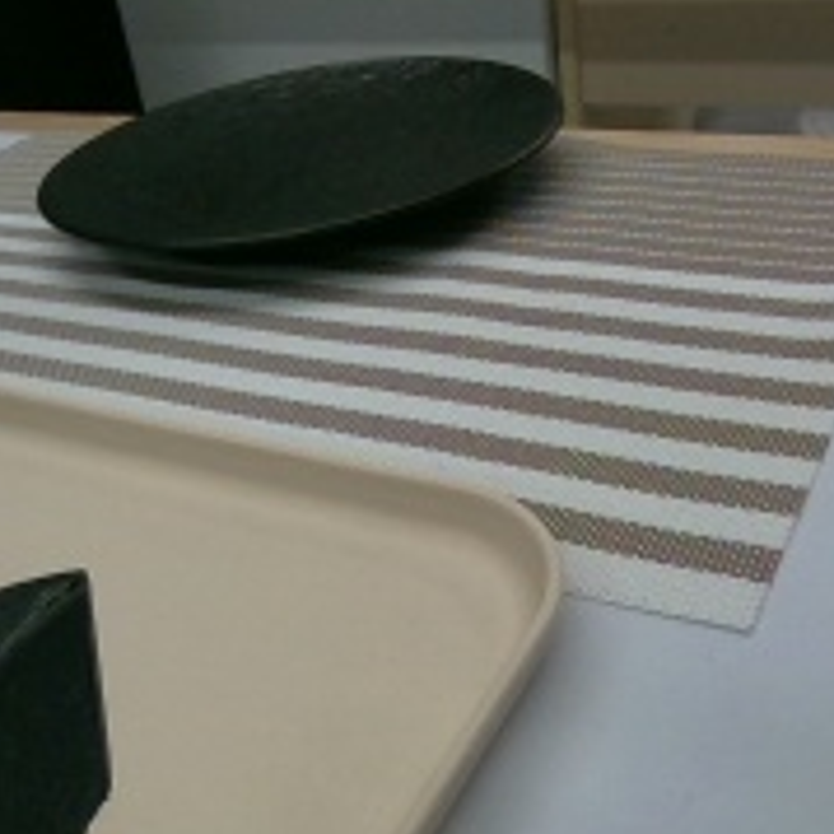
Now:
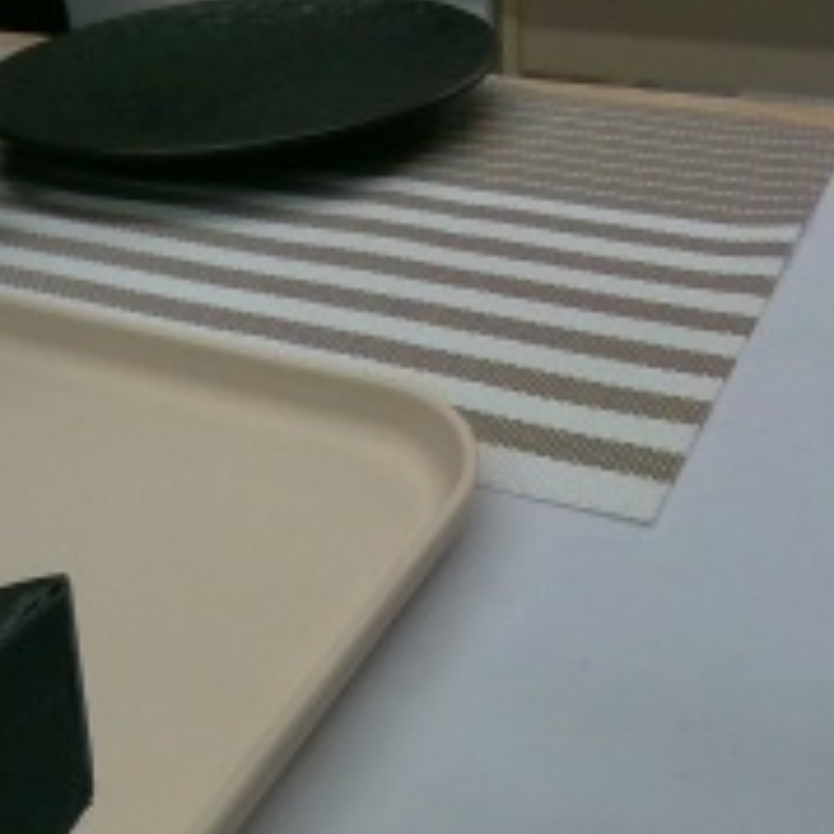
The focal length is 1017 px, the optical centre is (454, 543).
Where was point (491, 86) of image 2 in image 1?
[557, 145]
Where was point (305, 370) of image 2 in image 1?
[379, 474]
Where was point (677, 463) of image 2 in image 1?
[774, 560]
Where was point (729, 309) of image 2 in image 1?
[820, 380]
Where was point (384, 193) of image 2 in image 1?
[454, 267]
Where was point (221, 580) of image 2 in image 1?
[301, 708]
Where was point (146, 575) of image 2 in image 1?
[225, 704]
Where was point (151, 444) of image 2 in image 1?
[226, 557]
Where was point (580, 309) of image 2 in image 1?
[661, 387]
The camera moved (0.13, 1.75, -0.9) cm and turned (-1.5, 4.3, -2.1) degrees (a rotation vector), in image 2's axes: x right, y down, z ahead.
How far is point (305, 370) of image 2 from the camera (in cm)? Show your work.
Same point in image 1: (379, 474)
Lens distortion: small
Without the rotation = (379, 474) rotated by (1.5, -4.3, 2.1) degrees = (305, 442)
Parallax in y = 442 - 370 = 72 px
Pixels from centre = 442 - 543 = -101 px
Depth = (focal length × move down - pixels from centre × move ahead) / parallax = (1017 × 1.75 - (-101) × (-0.9)) / 72 = (1779.75 - 90.9) / 72 = 1688.85 / 72 = 23.5 cm
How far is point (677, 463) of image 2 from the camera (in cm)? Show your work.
Same point in image 1: (774, 560)
Lens distortion: small
Without the rotation = (774, 560) rotated by (1.5, -4.3, 2.1) degrees = (692, 543)
Parallax in y = 543 - 463 = 80 px
Pixels from centre = 543 - 543 = 0 px
Depth = (focal length × move down - pixels from centre × move ahead) / parallax = (1017 × 1.75 - 0 × (-0.9)) / 80 = (1779.75 - 0) / 80 = 1779.75 / 80 = 22.2 cm
